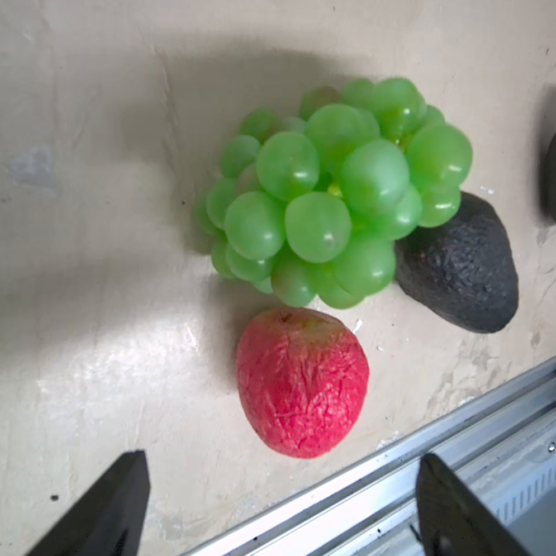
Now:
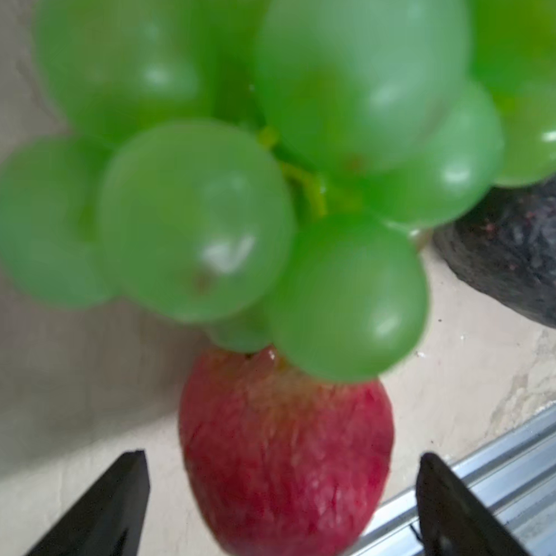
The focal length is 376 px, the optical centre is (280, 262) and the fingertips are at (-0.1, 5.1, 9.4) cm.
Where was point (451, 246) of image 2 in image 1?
[401, 269]
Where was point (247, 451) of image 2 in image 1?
[290, 369]
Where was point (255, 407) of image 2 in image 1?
[295, 343]
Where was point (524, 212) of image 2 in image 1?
[441, 247]
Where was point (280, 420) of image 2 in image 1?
[310, 350]
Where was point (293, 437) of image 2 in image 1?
[316, 362]
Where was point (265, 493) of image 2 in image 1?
[300, 394]
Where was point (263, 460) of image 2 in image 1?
[296, 376]
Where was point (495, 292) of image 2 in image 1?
[427, 300]
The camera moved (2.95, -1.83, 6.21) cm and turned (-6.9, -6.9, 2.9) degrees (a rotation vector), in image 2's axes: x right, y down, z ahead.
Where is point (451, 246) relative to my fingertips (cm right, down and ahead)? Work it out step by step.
Match in image 1: (401, 269)
Lens distortion: small
With the camera's turn undone = (401, 269) rotated by (6.9, 6.9, -2.9) degrees = (453, 215)
Shift in y = 215 − 246 = -31 px
Pixels from centre = 215 − 262 = -47 px
Depth = (focal length × move down − pixels from centre × move ahead) / shift = (376 × (-1.83) − (-47) × 6.21) / (-31) = (-688.08 − (-291.87)) / (-31) = -396.21 / (-31) = 12.8 cm
Right of the camera = (x − centre x) × depth / focal length = (451 − 280) × 12.8 / 376 = 5.8 cm
Down from the camera = (y − centre y) × depth / focal length = (246 − 262) × 12.8 / 376 = -0.5 cm
From the fingertips = (right, down, depth) − fingertips = (5.8, -0.5, 12.8) − (-0.1, 5.1, 9.4) = (5.9, -5.6, 3.4) cm
Between the fingers? no
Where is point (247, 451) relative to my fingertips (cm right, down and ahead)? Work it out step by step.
Match in image 1: (290, 369)
Lens distortion: small
With the camera's turn undone = (290, 369) rotated by (6.9, 6.9, -2.9) degrees = (339, 321)
Shift in y = 321 − 451 = -130 px
Pixels from centre = 321 − 262 = 59 px
Depth = (focal length × move down − pixels from centre × move ahead) / shift = (376 × (-1.83) − 59 × 6.21) / (-130) = (-688.08 − 366.39) / (-130) = -1054.47 / (-130) = 8.1 cm
Right of the camera ≈ -0.7 cm
Down from the camera ≈ 3.8 cm
From the fingertips = (right, down, depth) − fingertips = (-0.7, 3.8, 8.1) − (-0.1, 5.1, 9.4) = (-0.6, -1.3, -1.3) cm
Between the fingers? maybe
